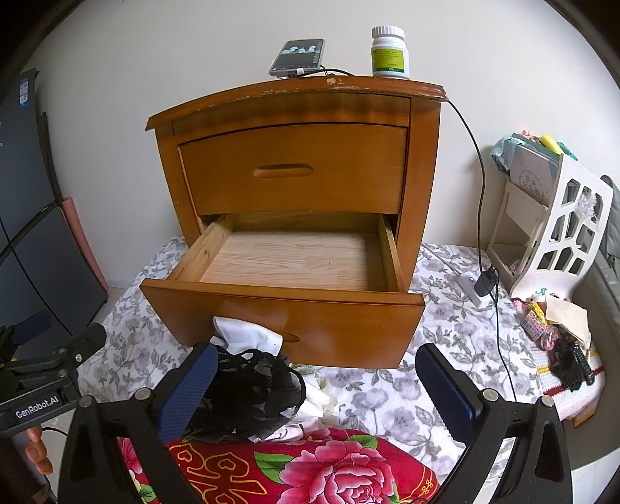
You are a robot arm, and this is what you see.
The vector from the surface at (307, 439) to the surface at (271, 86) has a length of 18.6 in.
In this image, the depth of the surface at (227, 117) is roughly 11.5 in.
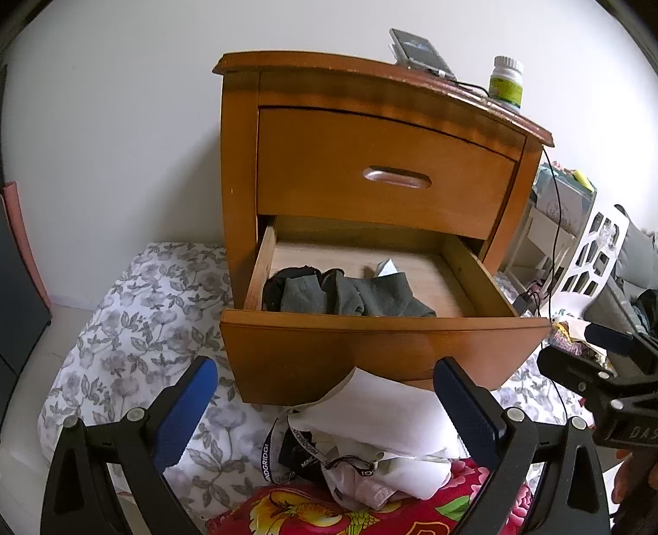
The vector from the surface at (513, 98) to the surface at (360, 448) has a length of 20.4 in.
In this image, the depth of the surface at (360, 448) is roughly 9.0 in.
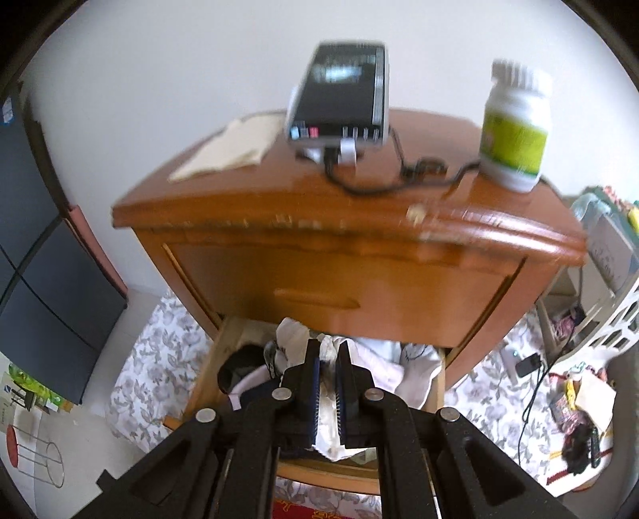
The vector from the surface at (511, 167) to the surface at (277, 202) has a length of 6.9 in.
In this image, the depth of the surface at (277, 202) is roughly 6.0 in.
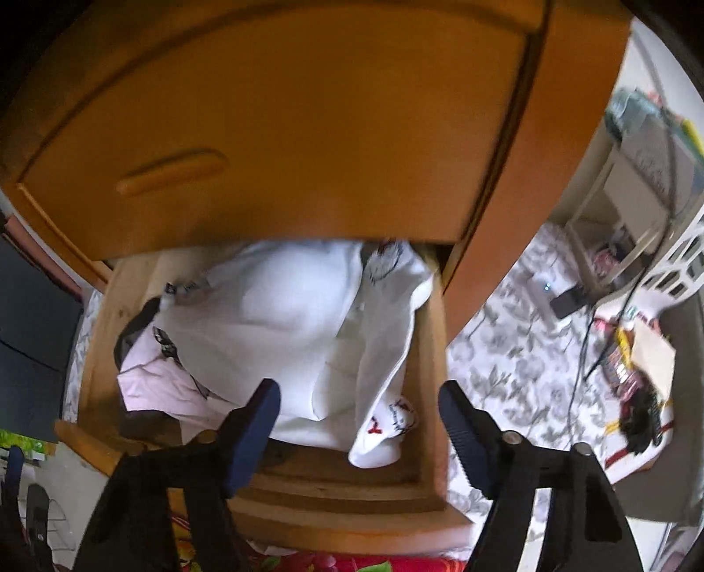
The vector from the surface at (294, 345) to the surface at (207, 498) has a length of 5.3 in.
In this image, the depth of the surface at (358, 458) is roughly 6.3 in.
